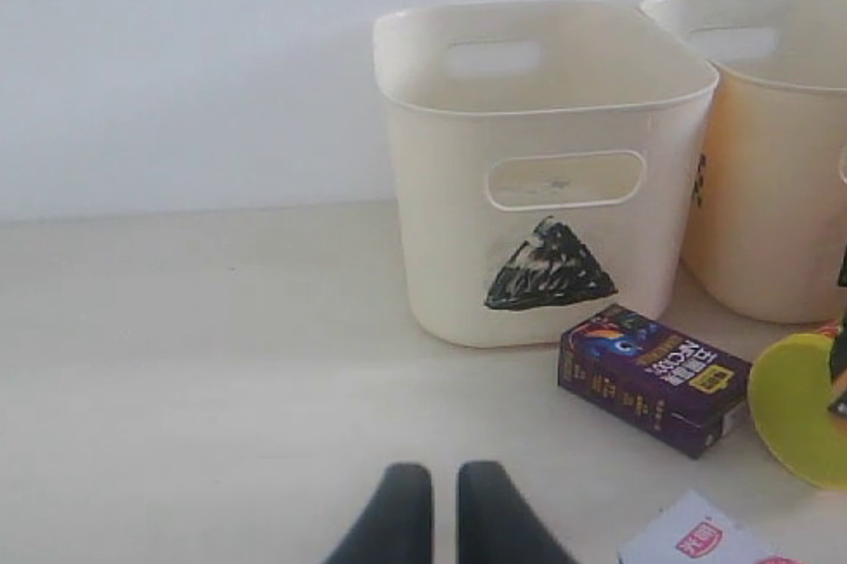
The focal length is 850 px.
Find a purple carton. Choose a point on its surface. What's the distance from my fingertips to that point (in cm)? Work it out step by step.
Where the fingertips would meet: at (458, 553), depth ≈ 12.0 cm
Purple carton: at (664, 381), depth ≈ 39.9 cm
Ahead = object depth - fingertip depth = 39.9 - 12.0 = 27.9 cm
Right of the fingertips ≈ 10.0 cm
Down from the fingertips ≈ -0.6 cm
Distance = √(ahead² + right² + down²) = √(27.9² + 10.0² + (-0.6)²) = 29.6 cm
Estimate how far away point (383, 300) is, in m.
0.539
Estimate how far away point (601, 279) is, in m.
0.460
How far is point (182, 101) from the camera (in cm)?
62.3
